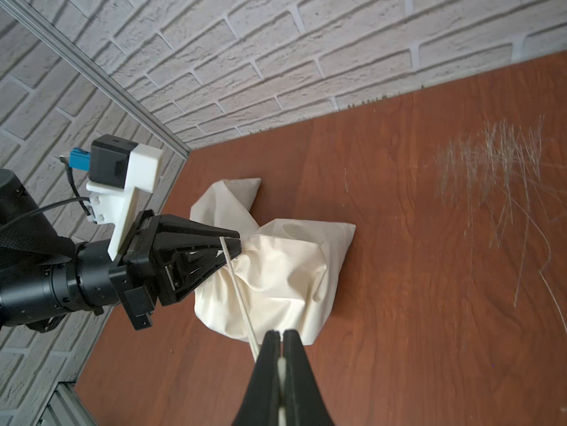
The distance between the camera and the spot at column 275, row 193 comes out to 53.4 centimetres.
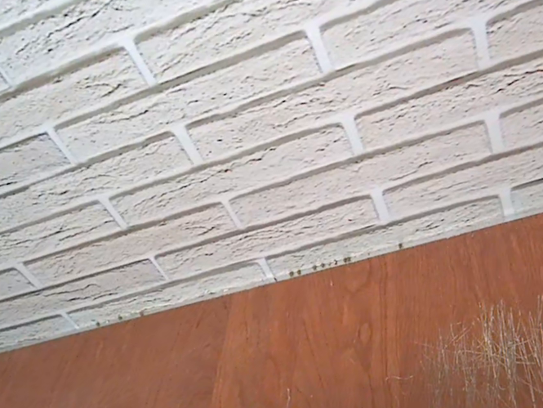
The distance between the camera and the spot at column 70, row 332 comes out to 83.3 centimetres.
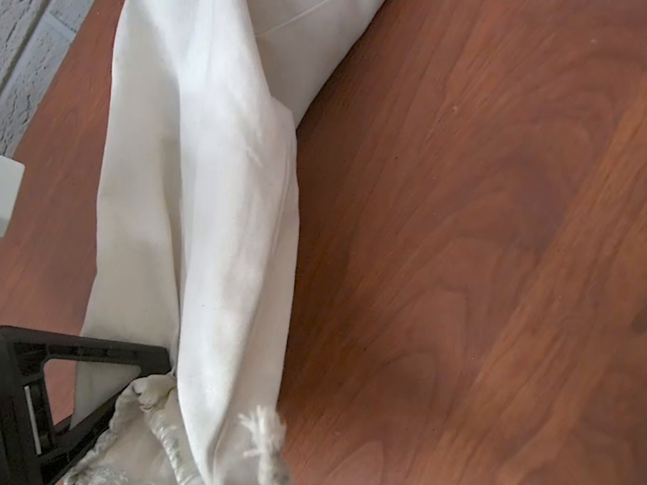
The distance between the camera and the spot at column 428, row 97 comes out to 23.1 centimetres.
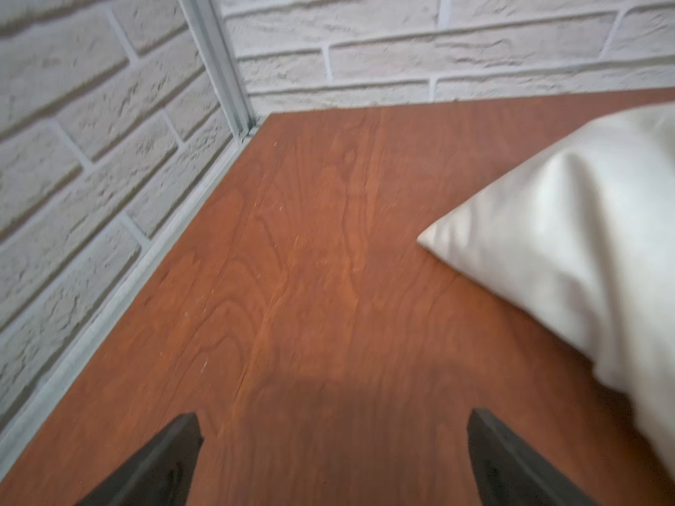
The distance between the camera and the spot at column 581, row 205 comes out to 13.5 centimetres.
